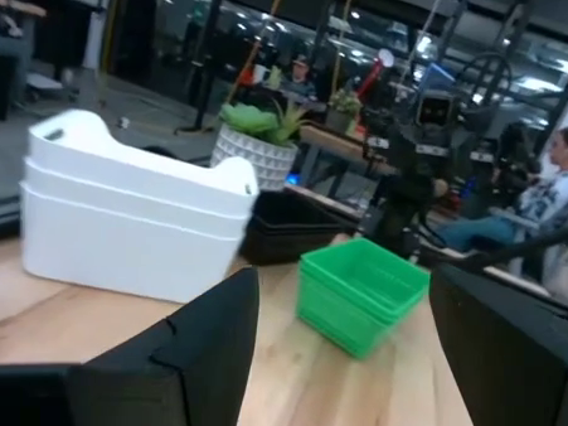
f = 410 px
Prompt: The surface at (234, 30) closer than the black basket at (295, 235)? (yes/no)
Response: No.

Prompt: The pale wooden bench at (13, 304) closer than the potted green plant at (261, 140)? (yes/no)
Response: Yes.

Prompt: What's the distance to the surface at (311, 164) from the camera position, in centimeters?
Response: Around 232.8 cm.

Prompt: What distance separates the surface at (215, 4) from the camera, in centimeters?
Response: Around 388.5 cm.

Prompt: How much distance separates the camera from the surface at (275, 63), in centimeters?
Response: That's 378.0 cm.

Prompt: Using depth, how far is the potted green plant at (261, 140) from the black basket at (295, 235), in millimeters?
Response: roughly 206 mm

